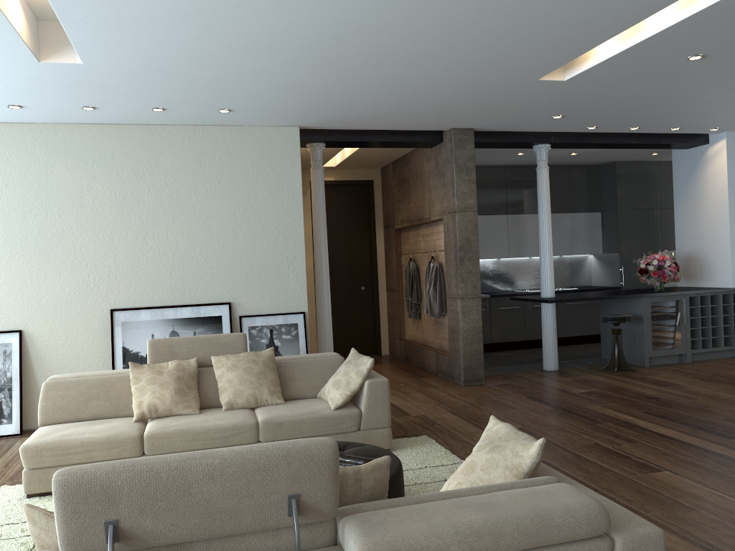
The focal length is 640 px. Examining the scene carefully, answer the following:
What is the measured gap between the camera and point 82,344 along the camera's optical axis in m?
6.32

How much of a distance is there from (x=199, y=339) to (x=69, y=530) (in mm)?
3526

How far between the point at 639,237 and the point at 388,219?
14.1 feet

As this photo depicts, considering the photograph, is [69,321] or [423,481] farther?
[69,321]

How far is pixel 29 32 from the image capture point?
4230 mm

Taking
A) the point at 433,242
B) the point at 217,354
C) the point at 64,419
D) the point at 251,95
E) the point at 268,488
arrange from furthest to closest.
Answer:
the point at 433,242
the point at 251,95
the point at 217,354
the point at 64,419
the point at 268,488

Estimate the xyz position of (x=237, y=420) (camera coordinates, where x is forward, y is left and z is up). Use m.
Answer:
(4.60, 0.94, -1.05)

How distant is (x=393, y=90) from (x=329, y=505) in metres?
4.40

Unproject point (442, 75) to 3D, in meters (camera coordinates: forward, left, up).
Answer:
(5.26, -0.62, 1.65)

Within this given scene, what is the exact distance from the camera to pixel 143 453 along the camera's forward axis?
174 inches

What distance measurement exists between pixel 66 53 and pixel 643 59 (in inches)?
173

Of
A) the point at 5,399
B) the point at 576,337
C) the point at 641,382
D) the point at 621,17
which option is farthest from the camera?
the point at 576,337

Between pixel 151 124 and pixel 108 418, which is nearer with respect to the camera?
pixel 108 418

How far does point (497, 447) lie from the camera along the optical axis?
8.53 ft

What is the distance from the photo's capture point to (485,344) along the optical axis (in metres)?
9.96

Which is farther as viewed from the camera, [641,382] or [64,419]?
[641,382]

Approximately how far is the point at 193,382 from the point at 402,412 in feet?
7.13

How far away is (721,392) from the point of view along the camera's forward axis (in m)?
6.49

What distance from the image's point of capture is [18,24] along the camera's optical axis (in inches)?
156

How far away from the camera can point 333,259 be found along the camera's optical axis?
10.1 m

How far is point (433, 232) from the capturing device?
8357 mm

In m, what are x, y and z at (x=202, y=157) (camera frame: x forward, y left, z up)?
(6.62, 1.71, 1.23)

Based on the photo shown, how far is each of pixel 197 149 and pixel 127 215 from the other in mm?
982
